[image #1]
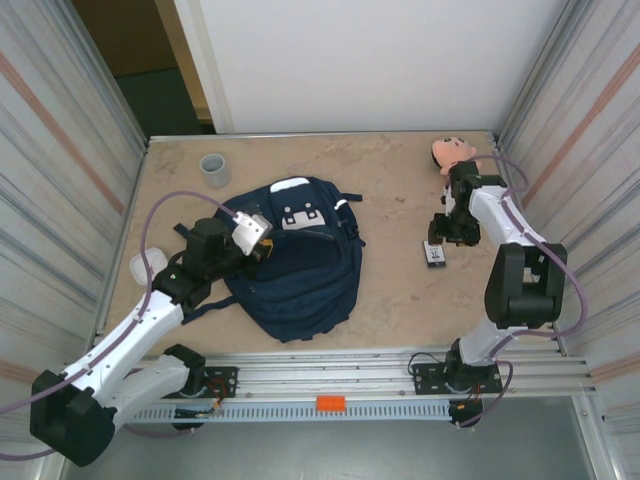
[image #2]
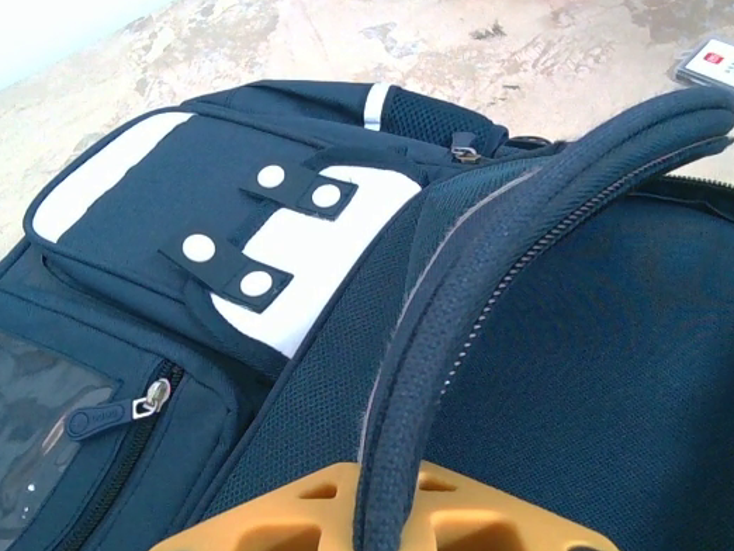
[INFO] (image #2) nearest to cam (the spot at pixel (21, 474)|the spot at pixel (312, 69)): spot at pixel (21, 474)
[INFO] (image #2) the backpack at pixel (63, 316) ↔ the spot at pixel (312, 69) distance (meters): 0.31
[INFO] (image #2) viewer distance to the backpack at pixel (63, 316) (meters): 0.24
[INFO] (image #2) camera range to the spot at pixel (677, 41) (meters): 0.46
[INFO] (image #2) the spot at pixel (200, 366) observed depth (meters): 0.21
